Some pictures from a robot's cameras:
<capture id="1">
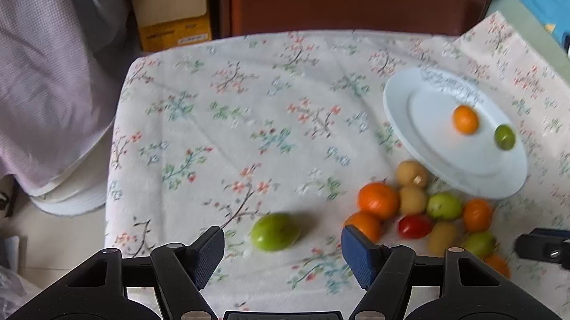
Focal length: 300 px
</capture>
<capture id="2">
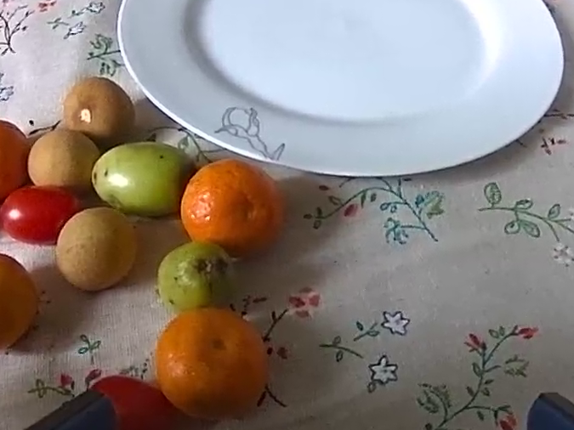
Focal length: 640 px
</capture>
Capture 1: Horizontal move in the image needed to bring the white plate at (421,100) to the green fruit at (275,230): left.
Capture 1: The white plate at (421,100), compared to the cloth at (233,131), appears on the right side in the image.
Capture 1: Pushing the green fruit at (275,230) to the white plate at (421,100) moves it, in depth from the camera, farther
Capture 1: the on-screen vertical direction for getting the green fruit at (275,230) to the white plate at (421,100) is up
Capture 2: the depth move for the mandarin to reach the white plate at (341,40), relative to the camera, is farther
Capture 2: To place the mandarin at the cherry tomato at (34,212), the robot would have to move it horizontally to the left in the image.
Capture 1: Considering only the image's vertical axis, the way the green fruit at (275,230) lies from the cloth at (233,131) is down.
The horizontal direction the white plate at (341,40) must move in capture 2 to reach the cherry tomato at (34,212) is left.
